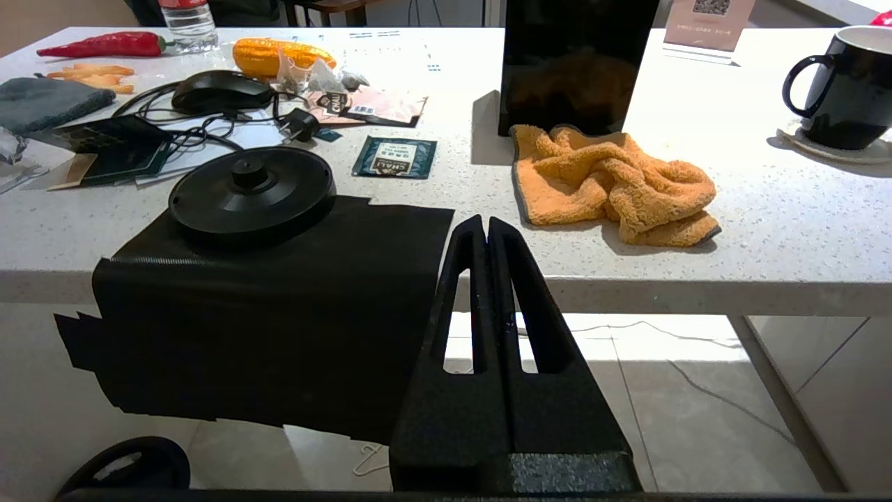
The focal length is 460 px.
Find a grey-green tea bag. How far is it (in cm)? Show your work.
Pixel: (391, 155)
Opposite edges: (359, 155), (432, 159)
Size in pixels = √((432 - 359)² + (159 - 155)²) = 73 px
Real size ≈ 6.9 cm
Depth = focal length × real size / size in pixels = 460 × 6.9 / 73 = 43.5 cm
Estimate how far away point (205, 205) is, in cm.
31.4
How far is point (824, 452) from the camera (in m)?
1.018
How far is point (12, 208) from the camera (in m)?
0.351
